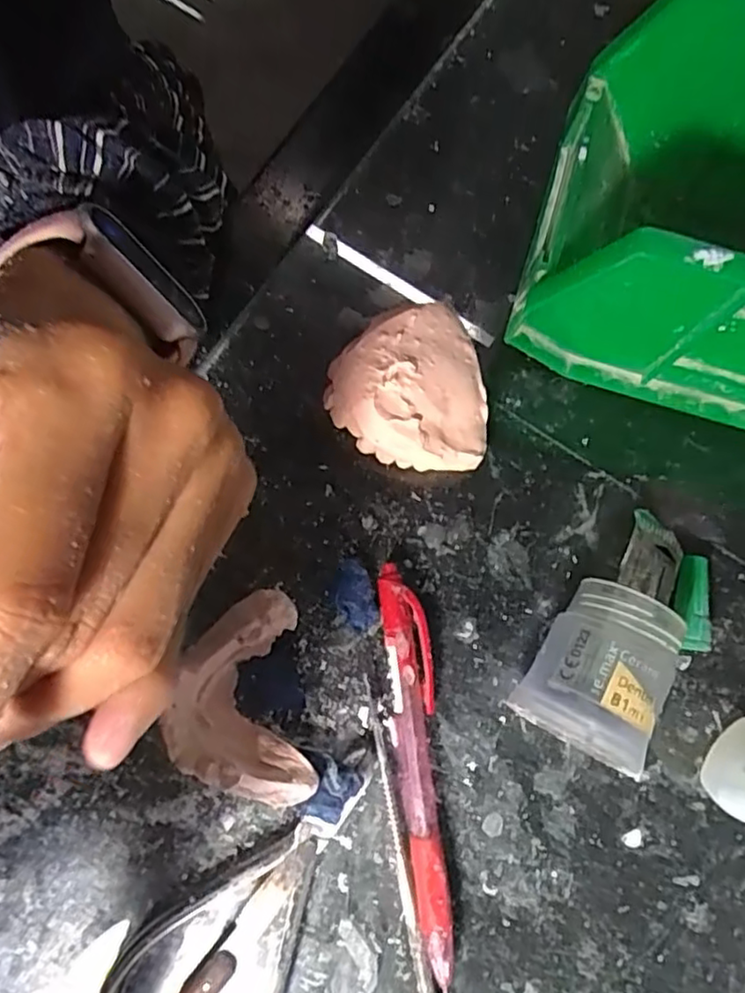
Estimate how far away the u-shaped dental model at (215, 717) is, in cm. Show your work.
Edges: (275, 589), (275, 809)
Physical size ≈ 7.5 cm
Size in the image = 809 − 589 = 220 px
Focal length ≈ 650 px
Depth = focal length × physical size ÷ size in the image = 650 × 7.5 ÷ 220 = 22.2 cm
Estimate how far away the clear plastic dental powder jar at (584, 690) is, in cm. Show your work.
Edges: (653, 598), (571, 745)
Physical size ≈ 5.6 cm
Size in the image = √((653 − 571)² + (745 − 598)²) = 168 px
Depth = focal length × physical size ÷ size in the image = 650 × 5.6 ÷ 168 = 21.7 cm
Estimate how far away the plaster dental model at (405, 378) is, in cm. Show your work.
Edges: (421, 305), (421, 472)
Physical size ≈ 6.2 cm
Size in the image = 472 − 305 = 167 px
Depth = focal length × physical size ÷ size in the image = 650 × 6.2 ÷ 167 = 24.1 cm
